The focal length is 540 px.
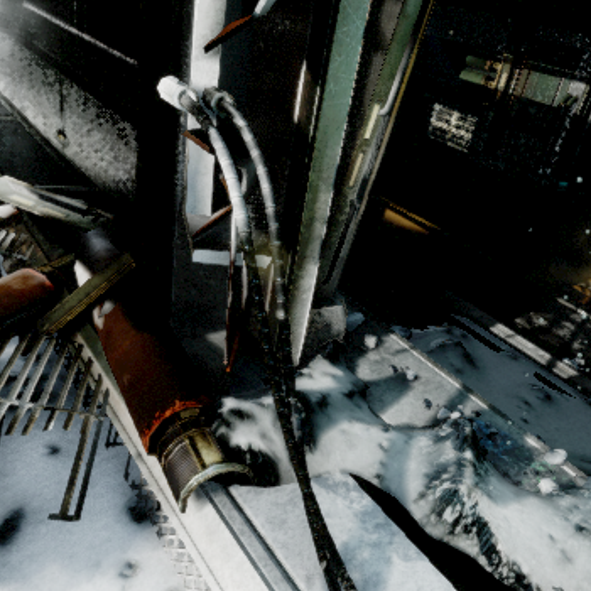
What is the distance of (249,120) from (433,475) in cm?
206

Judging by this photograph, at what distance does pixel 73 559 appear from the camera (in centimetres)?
207

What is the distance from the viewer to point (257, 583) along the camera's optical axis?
1849mm

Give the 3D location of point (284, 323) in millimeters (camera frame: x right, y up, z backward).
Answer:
(-28, -115, -2051)

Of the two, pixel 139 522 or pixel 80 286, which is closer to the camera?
pixel 139 522

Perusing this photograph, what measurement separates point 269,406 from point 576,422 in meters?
2.68

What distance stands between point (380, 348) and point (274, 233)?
1668 millimetres

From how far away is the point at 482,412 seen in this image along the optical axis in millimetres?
2995

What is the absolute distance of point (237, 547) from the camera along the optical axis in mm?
1969

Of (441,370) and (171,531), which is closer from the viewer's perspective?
(171,531)

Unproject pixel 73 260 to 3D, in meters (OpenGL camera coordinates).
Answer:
(-1.37, 0.19, -3.73)

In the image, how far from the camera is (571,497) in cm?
231

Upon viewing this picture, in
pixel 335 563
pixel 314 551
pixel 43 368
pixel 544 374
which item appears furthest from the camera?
pixel 544 374

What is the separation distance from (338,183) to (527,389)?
2.46 metres

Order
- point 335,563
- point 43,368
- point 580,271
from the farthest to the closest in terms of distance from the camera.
point 580,271 → point 43,368 → point 335,563

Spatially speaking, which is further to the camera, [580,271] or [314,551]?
[580,271]

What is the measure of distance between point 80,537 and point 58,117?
435cm

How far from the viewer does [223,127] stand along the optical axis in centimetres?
237

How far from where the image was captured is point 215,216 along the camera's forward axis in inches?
91.4

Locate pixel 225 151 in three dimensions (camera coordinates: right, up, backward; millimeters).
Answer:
(-228, 494, -2043)

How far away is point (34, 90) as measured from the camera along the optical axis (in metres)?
6.03

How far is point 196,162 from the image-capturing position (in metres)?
2.41

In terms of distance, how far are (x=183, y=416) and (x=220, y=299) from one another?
0.99m
